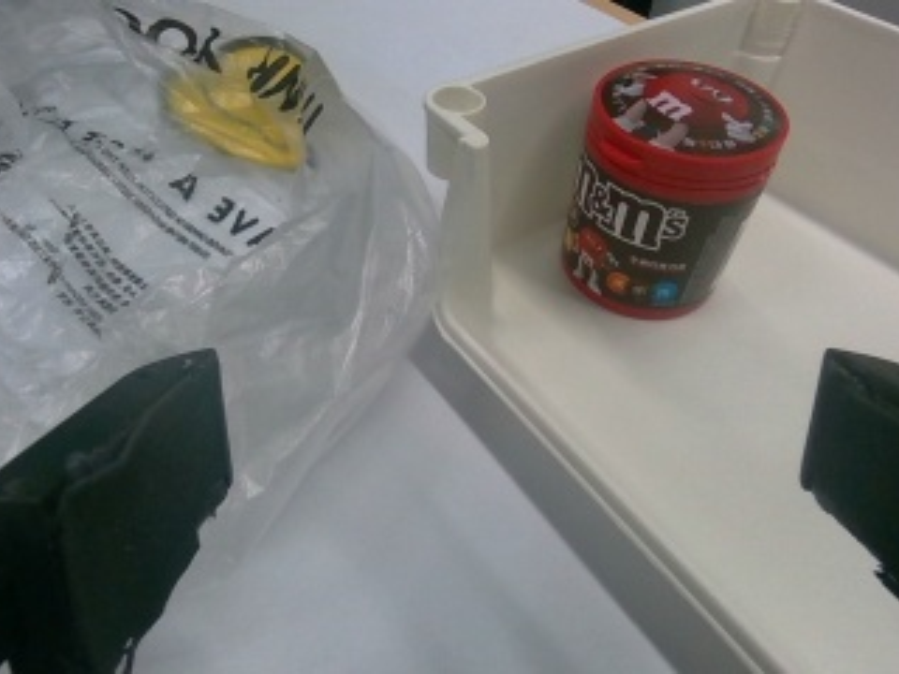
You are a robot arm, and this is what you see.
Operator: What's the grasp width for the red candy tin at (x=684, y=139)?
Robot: About 0.057 meters
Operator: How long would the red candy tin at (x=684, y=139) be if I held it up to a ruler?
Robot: About 0.091 meters
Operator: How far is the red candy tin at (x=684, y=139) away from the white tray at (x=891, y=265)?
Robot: About 0.145 meters
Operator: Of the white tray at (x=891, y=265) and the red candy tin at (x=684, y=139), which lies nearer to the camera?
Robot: The red candy tin
